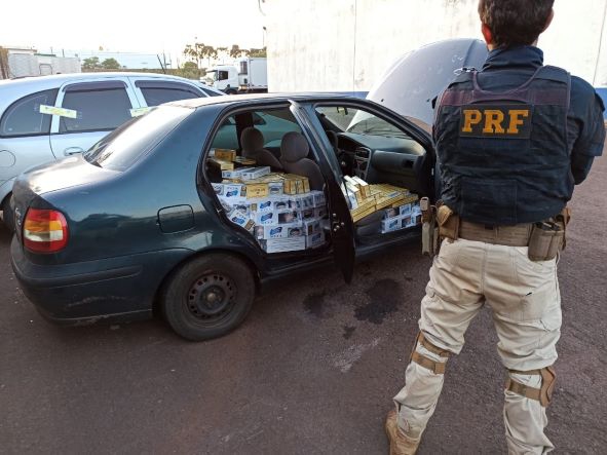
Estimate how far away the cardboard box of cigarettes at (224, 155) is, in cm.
351.9
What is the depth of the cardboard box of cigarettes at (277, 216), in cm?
318.0
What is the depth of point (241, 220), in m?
3.092
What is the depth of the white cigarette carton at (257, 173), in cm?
331.8
